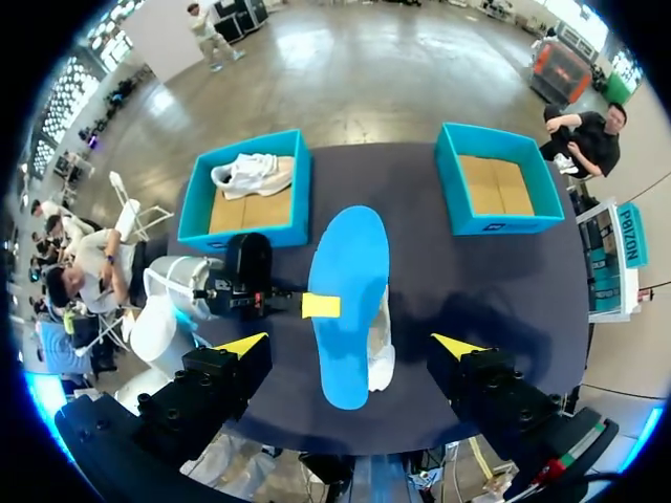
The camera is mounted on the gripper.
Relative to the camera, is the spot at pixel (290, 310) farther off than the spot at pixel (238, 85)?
No.
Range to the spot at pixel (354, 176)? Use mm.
636mm.
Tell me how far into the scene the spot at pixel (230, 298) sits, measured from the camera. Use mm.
215mm.
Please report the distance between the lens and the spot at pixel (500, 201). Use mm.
582mm.
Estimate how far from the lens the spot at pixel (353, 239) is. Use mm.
249mm.
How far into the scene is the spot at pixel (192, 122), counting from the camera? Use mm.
1907mm.
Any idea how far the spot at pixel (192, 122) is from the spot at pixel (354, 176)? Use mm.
2865mm.
